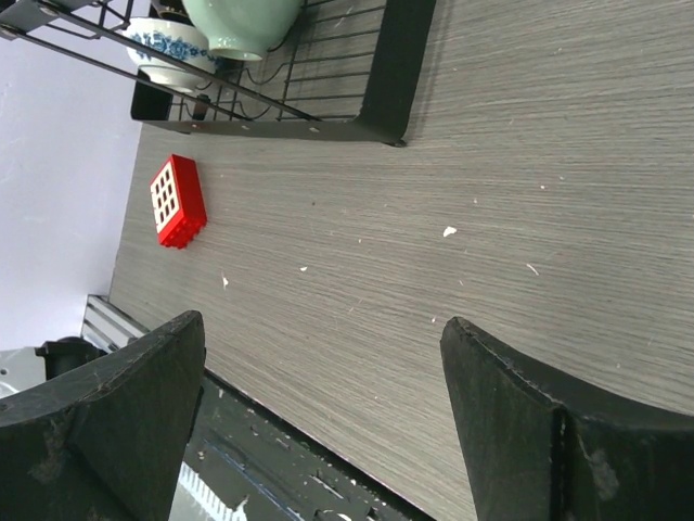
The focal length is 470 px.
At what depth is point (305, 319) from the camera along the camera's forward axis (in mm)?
420

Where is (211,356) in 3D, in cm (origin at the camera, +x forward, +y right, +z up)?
(51.5, -15.0, -10.7)

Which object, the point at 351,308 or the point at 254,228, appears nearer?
the point at 351,308

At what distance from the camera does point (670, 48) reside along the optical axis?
0.253 m

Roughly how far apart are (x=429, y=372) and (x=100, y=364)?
0.262m

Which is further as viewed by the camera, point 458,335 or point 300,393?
point 300,393

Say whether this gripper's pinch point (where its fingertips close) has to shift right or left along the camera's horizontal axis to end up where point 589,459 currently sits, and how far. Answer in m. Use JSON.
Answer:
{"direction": "right", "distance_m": 0.042}

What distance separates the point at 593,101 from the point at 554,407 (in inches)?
10.05

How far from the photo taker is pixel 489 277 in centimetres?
30.6

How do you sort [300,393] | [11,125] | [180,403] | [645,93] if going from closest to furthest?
1. [180,403]
2. [645,93]
3. [300,393]
4. [11,125]

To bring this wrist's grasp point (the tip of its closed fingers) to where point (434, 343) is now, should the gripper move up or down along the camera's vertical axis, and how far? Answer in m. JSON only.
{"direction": "down", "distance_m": 0.038}

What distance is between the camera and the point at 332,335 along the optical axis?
39.5 cm

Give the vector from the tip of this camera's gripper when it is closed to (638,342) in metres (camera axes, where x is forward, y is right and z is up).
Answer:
(0.098, 0.159, -0.023)

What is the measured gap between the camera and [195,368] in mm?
136

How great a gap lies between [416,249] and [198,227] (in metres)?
0.312

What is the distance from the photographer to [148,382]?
101 millimetres

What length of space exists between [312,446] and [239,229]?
0.786 ft

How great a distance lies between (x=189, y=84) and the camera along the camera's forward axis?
523mm

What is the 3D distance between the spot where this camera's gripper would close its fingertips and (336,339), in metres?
0.246

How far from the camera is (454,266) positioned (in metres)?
0.325

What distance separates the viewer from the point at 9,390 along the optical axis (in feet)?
1.405

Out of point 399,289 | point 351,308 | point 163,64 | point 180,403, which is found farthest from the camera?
point 163,64

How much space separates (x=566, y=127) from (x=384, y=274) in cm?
15.9

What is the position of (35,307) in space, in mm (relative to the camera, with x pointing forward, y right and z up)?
(739, -507, -77)

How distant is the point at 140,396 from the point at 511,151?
0.907 ft

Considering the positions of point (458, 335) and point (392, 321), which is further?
point (392, 321)

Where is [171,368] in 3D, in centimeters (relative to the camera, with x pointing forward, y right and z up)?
(11.5, -4.4, -2.7)
